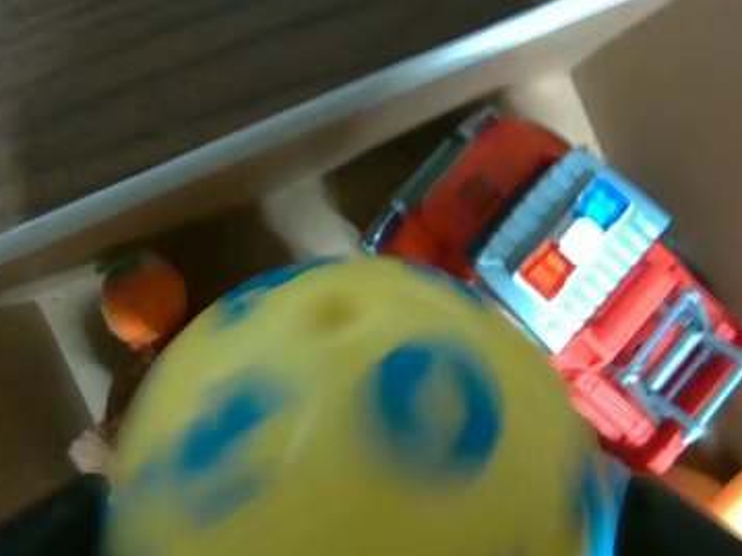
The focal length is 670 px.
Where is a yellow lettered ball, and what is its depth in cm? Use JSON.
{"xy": [356, 445], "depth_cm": 7.7}
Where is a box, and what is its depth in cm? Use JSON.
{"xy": [701, 67], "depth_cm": 15.3}
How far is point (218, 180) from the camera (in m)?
0.127
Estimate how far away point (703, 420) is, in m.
0.155
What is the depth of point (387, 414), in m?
0.079
